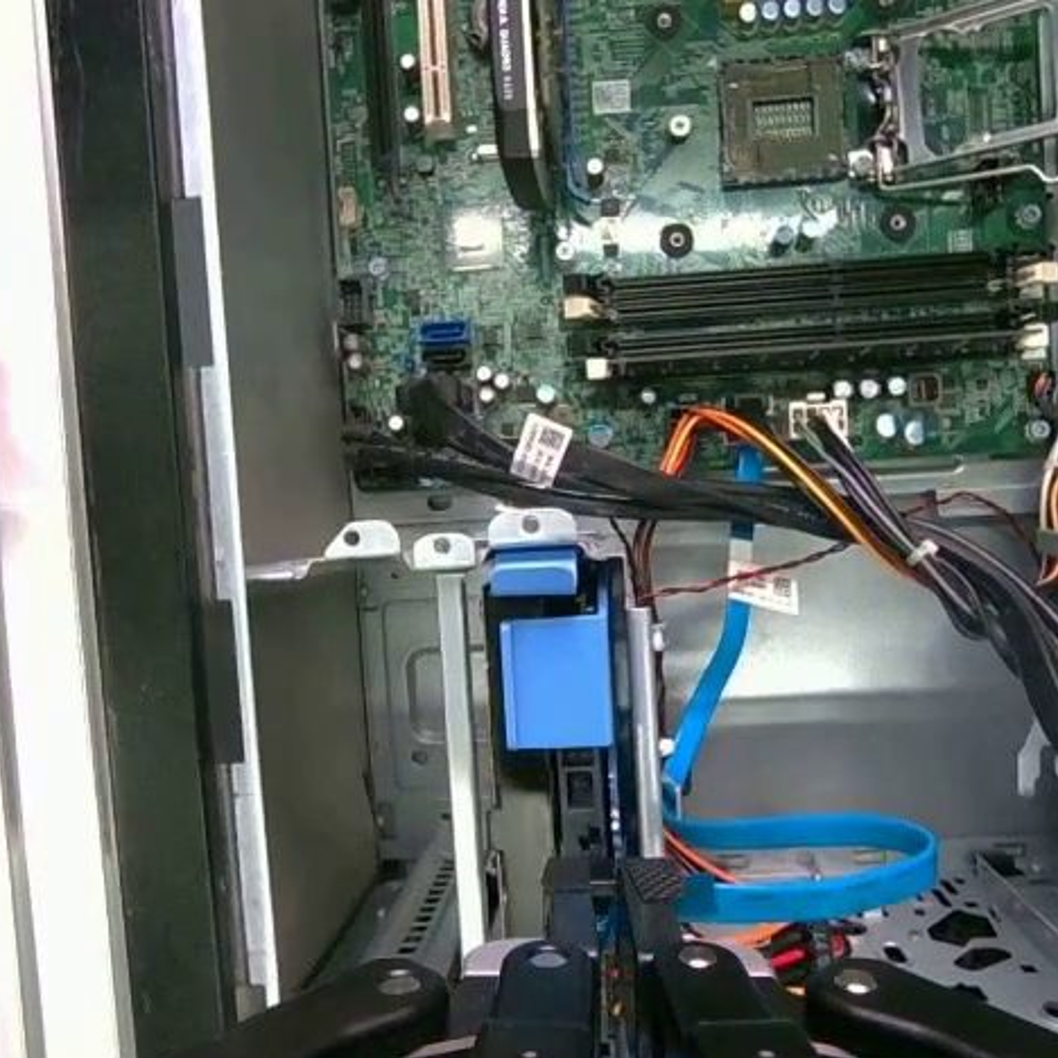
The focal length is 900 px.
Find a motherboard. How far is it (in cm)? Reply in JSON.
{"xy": [616, 215], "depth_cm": 31.3}
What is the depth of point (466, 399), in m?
0.30
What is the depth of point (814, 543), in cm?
27.5
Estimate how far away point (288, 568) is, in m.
0.19
